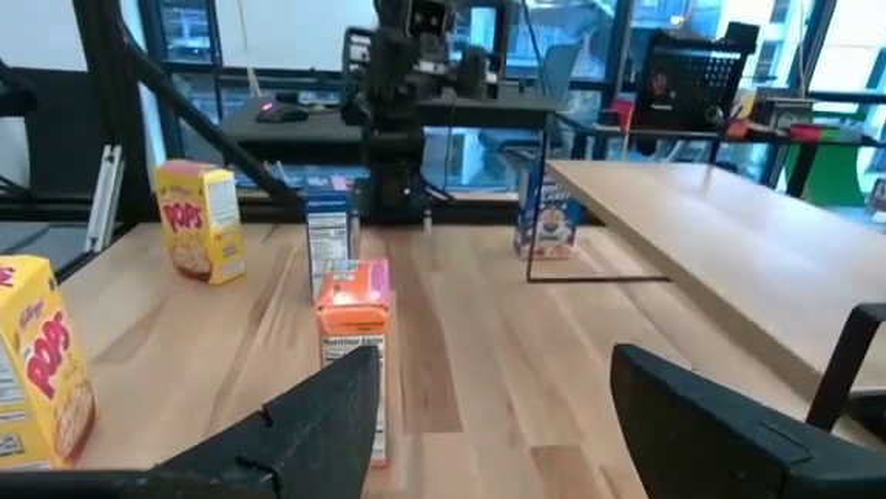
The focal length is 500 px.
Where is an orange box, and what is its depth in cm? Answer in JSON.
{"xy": [354, 295], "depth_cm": 28.9}
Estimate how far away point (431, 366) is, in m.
0.438
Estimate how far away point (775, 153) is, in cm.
327.1
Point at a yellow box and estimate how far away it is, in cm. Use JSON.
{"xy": [195, 186], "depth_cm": 50.7}
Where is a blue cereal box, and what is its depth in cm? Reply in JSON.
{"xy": [559, 217], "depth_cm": 64.6}
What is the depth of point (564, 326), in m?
0.513
